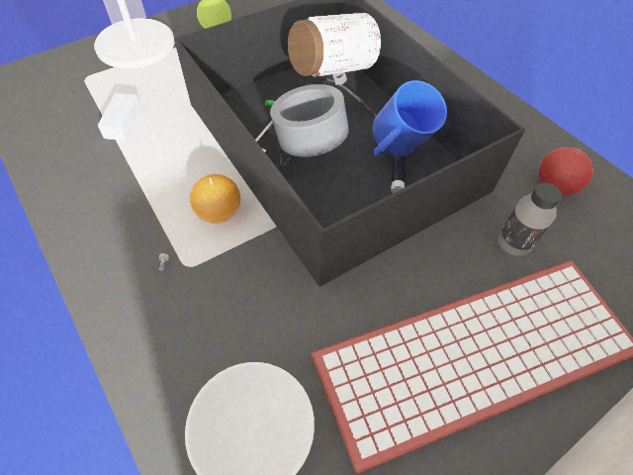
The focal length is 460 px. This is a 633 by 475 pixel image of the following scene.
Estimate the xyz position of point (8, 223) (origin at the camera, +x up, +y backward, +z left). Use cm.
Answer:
(5.3, -168.9, 112.8)

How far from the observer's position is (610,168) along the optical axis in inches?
27.71

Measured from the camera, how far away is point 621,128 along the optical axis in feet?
6.681

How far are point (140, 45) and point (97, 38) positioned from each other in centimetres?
8.5

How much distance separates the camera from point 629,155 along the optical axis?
1942mm

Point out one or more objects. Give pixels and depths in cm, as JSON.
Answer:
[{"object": "bowl", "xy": [249, 423], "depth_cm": 48.4}, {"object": "bottle", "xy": [529, 220], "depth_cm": 55.5}, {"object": "jar", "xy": [333, 44], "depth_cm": 64.7}]

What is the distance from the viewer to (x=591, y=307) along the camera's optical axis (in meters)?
0.557

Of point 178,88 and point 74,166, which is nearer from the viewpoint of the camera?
point 74,166

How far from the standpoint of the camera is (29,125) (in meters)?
0.733

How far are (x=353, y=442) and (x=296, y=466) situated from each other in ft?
0.216

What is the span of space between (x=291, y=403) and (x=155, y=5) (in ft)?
8.622

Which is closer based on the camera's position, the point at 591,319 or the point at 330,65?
the point at 591,319

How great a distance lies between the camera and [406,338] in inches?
20.72

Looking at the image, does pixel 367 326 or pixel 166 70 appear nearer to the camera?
pixel 367 326

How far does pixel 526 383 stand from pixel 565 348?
6.7 centimetres

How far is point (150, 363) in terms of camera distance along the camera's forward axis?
52.2 cm

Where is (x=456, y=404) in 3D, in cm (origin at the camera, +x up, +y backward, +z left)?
(-17.6, -48.7, -14.8)

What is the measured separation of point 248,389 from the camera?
494mm
